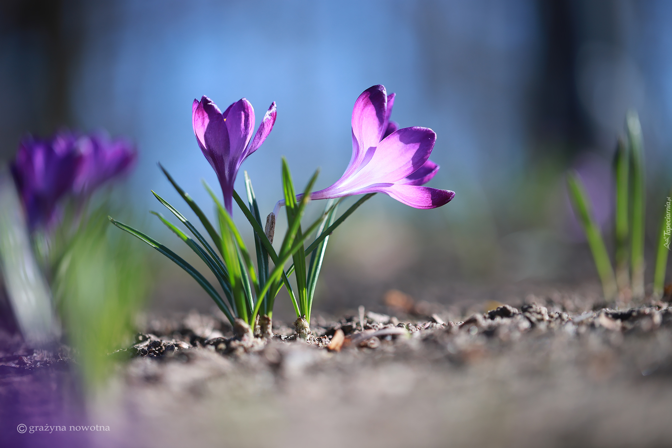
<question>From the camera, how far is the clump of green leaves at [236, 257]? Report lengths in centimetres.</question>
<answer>18.3 cm</answer>
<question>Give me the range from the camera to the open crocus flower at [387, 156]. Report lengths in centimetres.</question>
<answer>18.2 cm</answer>
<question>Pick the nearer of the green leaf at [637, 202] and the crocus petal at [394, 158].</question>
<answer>the crocus petal</answer>
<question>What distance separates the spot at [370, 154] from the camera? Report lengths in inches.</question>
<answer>7.3 in</answer>
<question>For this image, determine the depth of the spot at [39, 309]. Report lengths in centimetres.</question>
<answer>22.1 cm</answer>
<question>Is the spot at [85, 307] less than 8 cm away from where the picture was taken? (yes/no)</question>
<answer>no</answer>
